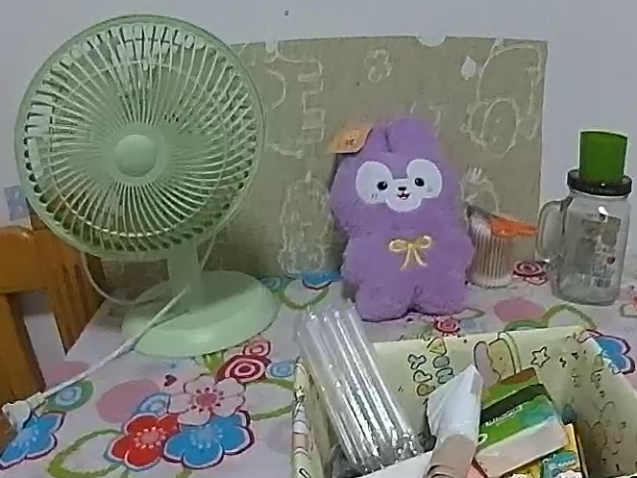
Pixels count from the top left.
**Question:** Figure out whether the plush or the fan at pixel 141,124 is nearer the camera.
**Answer:** The fan is closer.

**Question:** Kindly provide the distance between the plush at pixel 397,207 and the fan at pixel 141,124.
**Answer:** Roughly 27.2 cm in a straight line.

**Question:** For the plush, is its width over 20 cm? Answer yes or no.
**Answer:** no

